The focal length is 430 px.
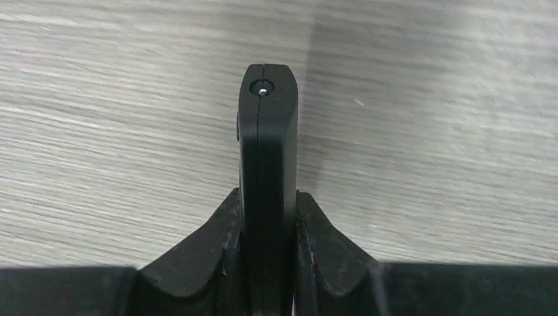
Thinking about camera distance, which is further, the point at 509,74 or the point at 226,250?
the point at 509,74

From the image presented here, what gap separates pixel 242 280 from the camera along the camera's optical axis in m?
0.10

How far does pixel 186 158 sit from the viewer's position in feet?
0.54

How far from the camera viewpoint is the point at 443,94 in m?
0.14

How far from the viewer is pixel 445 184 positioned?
15.2 cm

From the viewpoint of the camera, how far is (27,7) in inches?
5.81

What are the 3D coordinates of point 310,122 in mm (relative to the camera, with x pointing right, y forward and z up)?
(11, 150, 12)

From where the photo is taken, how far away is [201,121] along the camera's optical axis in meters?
0.16

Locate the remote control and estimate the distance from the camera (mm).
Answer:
(268, 138), 85 mm

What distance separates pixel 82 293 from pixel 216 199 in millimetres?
137

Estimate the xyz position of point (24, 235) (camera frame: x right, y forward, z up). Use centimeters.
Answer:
(-11.5, 19.4, -3.5)

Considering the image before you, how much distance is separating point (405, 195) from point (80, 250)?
0.465ft

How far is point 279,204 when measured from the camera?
0.304ft

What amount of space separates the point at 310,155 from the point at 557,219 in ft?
0.29

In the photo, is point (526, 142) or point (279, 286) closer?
point (279, 286)

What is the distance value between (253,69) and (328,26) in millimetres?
45

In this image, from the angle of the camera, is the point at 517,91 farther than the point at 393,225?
No

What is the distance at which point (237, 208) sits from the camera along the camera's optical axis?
0.12m
